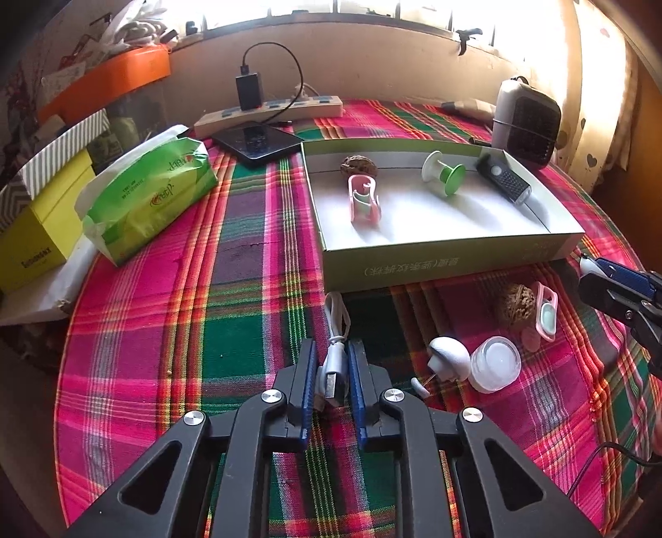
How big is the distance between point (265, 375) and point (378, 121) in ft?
1.32

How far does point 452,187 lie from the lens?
205 millimetres

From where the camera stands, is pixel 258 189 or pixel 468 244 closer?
pixel 468 244

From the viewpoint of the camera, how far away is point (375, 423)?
70mm

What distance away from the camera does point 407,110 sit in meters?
0.42

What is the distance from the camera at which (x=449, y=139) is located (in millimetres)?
315

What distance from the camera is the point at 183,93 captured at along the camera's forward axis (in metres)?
0.37

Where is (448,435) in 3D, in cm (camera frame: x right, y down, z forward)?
(3.6, 4.7, 6.2)

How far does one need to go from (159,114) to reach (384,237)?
0.54m

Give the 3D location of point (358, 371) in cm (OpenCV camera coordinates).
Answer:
(1.1, 3.4, 9.3)

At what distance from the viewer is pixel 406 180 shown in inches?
8.82

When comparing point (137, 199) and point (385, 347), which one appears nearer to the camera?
point (385, 347)

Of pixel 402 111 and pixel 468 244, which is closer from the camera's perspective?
pixel 468 244

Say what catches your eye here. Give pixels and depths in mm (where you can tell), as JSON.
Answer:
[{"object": "small heater", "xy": [526, 124]}, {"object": "coiled white USB cable", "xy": [336, 356]}, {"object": "green tissue pack", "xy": [153, 195], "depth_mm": 173}, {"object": "power strip", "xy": [269, 112], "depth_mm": 338}, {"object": "pink clip", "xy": [364, 203], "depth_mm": 179}, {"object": "white jar", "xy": [497, 364], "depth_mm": 101}]

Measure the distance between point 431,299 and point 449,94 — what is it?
2.044 ft

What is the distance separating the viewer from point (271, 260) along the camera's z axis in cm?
16.7

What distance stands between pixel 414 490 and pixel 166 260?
0.21 m

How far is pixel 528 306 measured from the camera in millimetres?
115
